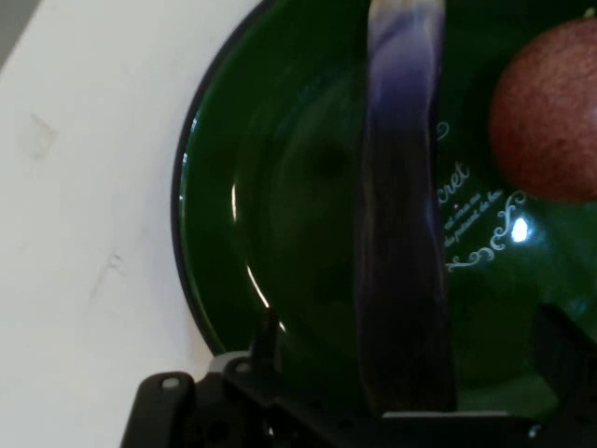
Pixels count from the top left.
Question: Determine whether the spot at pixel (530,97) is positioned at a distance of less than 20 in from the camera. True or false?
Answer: True

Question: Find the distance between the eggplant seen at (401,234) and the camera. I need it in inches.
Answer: ~8.4 in

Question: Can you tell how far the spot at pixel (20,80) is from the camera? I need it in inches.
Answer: ~11.5 in

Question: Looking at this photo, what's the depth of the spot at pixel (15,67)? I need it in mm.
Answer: ~292 mm

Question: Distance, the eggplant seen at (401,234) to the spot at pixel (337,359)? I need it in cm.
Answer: ~7.8 cm

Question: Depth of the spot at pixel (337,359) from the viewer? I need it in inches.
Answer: ~10.3 in

